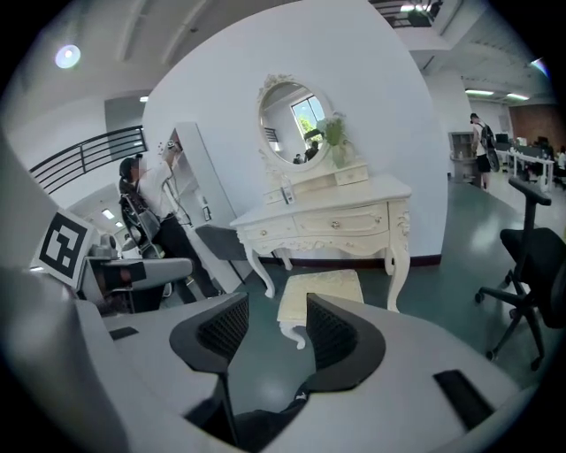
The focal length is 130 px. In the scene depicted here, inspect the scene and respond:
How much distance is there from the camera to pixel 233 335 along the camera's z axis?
8.1 centimetres

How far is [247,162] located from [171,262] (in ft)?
3.630

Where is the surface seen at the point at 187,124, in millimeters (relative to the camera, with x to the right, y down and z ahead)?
(-976, -1060, 1012)

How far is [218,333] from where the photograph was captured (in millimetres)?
68

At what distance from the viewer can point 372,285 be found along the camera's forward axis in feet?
2.839

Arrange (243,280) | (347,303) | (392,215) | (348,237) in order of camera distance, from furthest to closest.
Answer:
(243,280) > (348,237) > (392,215) > (347,303)

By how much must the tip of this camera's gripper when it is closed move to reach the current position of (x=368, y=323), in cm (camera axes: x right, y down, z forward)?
(5.3, -0.1, -5.1)

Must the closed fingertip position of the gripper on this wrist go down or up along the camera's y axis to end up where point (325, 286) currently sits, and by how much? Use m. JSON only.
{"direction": "down", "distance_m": 0.213}

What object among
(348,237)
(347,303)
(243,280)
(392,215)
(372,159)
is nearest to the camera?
(347,303)

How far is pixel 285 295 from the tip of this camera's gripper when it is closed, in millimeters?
564

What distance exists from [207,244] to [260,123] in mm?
1067

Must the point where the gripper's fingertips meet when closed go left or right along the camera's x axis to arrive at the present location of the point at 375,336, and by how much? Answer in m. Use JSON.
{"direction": "right", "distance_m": 0.051}

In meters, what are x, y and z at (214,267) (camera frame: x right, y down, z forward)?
(-0.669, 0.400, 1.210)

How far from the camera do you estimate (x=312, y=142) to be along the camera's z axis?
779 millimetres

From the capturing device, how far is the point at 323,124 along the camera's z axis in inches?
22.60

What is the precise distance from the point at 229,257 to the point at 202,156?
1.064 m

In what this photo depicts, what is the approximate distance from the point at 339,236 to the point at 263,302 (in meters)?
0.929

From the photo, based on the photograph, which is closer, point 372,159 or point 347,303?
point 347,303

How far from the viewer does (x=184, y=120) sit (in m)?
1.126

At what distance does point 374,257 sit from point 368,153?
30.98 inches

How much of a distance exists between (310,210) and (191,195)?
1748 millimetres

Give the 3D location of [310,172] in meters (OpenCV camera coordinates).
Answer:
(0.187, -0.358, 0.844)

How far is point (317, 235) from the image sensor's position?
60.9 centimetres

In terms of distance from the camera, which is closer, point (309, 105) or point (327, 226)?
point (327, 226)

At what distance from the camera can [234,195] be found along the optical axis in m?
1.308

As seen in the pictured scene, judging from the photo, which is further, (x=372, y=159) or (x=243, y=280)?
(x=243, y=280)

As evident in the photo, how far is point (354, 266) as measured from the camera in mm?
1067
